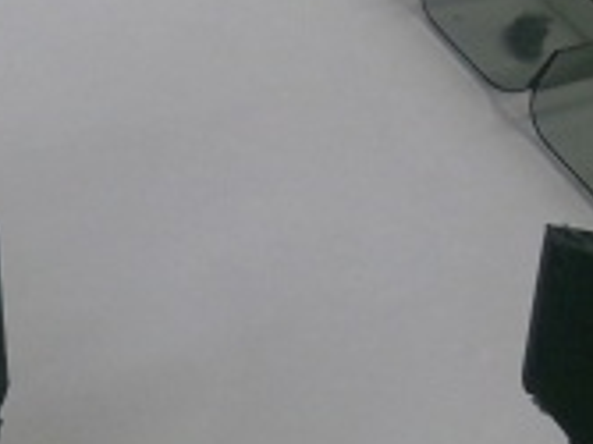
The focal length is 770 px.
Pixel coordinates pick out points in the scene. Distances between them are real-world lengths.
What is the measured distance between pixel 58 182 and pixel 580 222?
0.154m

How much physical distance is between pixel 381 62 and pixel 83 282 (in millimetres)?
135

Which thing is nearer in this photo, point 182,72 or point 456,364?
point 456,364

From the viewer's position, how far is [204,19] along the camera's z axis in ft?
0.830

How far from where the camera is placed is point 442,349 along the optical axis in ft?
0.648

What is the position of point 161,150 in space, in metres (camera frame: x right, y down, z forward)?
(-0.038, -0.020, 0.211)

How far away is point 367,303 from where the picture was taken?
0.200m

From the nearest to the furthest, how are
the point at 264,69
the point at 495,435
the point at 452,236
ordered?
1. the point at 495,435
2. the point at 452,236
3. the point at 264,69

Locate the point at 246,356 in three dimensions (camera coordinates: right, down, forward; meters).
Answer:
(-0.012, 0.032, 0.179)

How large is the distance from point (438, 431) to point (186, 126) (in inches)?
4.19

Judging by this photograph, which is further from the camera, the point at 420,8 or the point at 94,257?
the point at 420,8

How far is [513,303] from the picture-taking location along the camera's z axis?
0.215 m

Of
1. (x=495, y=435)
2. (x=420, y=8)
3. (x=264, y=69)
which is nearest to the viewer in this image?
(x=495, y=435)

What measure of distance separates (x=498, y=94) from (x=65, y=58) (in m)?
0.143

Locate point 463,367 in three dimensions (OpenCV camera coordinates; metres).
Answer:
(0.040, 0.036, 0.196)

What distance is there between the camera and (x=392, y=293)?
0.205 m

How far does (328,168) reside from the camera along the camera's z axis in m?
0.226

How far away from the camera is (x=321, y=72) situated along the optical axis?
253 mm

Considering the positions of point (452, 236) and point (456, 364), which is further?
point (452, 236)

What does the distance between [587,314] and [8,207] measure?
0.139m

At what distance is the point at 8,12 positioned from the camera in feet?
0.749

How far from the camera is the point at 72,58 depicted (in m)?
0.223

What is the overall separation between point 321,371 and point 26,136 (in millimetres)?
98
